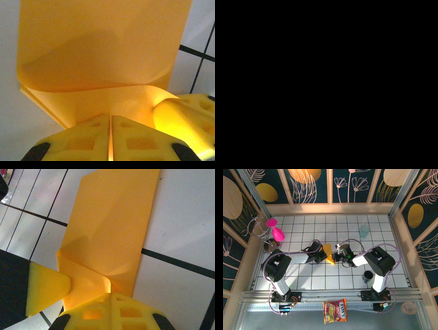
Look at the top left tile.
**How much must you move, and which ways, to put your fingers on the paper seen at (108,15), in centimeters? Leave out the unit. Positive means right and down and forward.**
(-0.1, -5.2, +1.7)

